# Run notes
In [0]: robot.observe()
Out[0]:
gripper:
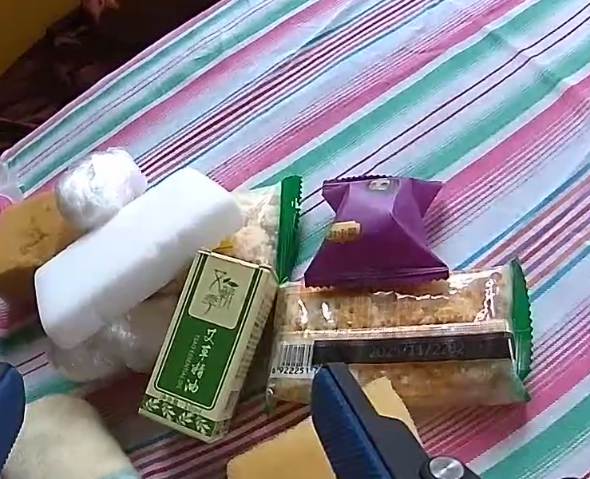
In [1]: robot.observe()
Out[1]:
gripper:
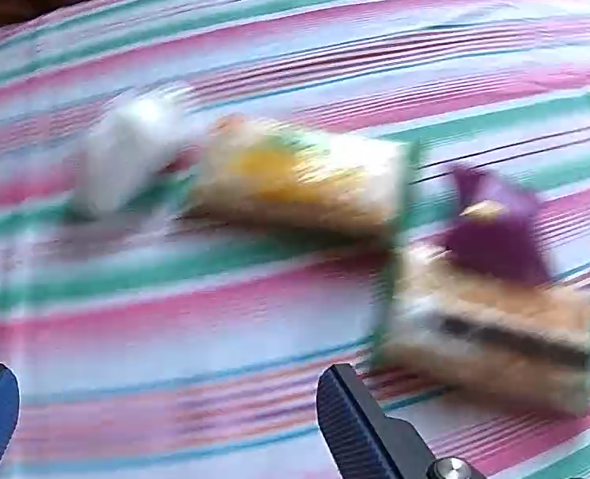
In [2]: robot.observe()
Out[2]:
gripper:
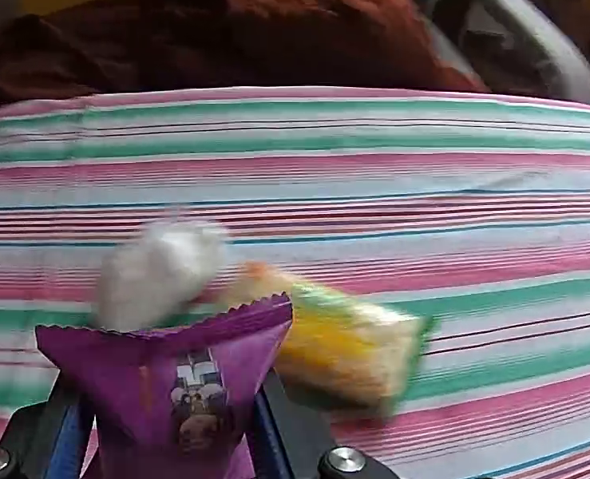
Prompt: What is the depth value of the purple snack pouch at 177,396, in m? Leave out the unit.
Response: 0.092

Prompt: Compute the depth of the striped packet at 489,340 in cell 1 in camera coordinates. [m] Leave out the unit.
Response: 0.179

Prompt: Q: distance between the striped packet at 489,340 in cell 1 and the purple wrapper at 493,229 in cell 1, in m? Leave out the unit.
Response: 0.044

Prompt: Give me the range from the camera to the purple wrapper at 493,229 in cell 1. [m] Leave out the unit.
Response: 0.190

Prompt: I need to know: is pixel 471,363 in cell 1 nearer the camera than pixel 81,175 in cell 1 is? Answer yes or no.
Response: Yes.

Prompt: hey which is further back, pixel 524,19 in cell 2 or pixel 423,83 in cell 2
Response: pixel 524,19 in cell 2

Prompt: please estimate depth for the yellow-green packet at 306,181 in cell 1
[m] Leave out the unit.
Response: 0.216

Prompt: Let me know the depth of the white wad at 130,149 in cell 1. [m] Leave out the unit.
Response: 0.215

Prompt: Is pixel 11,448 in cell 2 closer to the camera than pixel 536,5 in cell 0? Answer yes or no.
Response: Yes.

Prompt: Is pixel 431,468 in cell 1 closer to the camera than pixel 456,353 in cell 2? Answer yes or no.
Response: Yes.

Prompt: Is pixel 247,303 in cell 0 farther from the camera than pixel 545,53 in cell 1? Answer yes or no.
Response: No.

